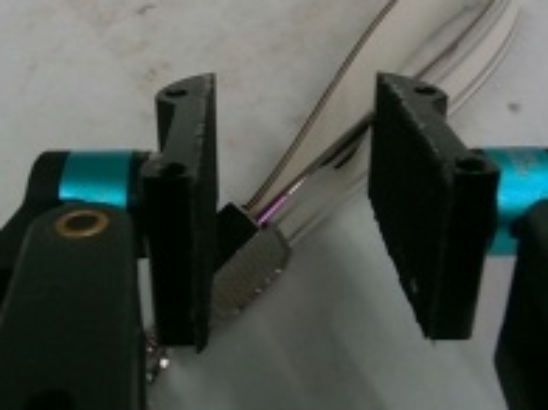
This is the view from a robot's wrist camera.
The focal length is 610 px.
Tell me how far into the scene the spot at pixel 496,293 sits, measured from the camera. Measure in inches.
about 4.0 in

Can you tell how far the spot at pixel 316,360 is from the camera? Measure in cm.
about 10.9 cm

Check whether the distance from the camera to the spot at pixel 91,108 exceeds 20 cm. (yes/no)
no

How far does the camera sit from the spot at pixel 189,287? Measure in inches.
about 3.2 in

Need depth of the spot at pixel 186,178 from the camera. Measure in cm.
about 7.6 cm

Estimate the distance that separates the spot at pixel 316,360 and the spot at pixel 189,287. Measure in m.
about 0.037 m

